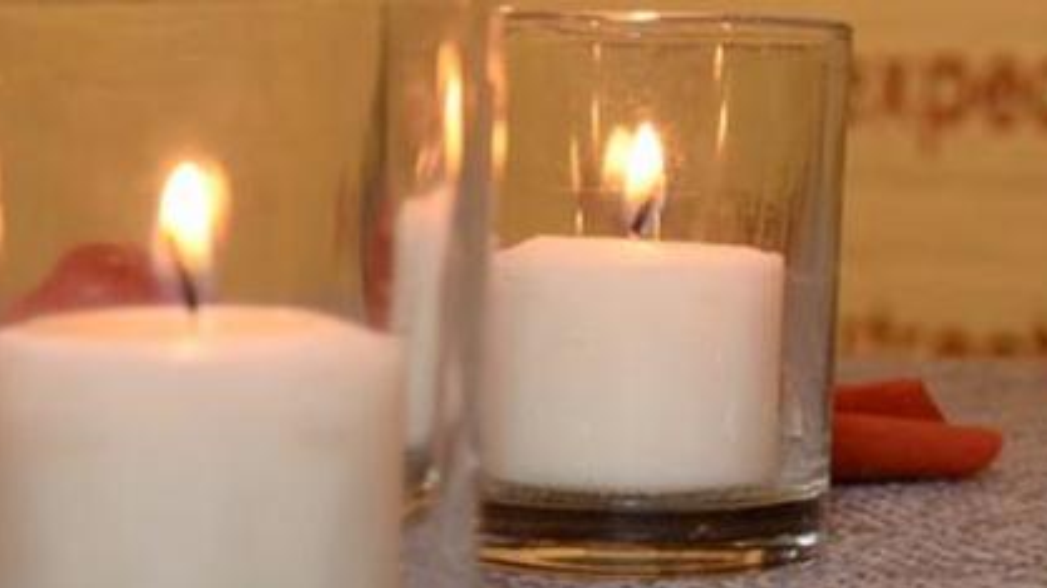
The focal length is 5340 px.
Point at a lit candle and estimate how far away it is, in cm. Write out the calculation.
Location: (633, 353)
Endpoints: (603, 491), (659, 134)
Size in pixels = √((659 − 603)² + (491 − 134)²) = 361 px
Actual size ≈ 5.1 cm
Distance = focal length × actual size ÷ size in pixels = 5340 × 5.1 ÷ 361 = 75.4 cm
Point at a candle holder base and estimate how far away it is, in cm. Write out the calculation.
Location: (651, 539)
Endpoints: (483, 541), (822, 536)
Size in pixels = √((822 − 483)² + (541 − 536)²) = 339 px
Actual size ≈ 4.7 cm
Distance = focal length × actual size ÷ size in pixels = 5340 × 4.7 ÷ 339 = 74.0 cm
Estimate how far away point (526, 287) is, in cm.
75.1
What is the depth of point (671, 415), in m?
0.753
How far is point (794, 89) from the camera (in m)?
0.759
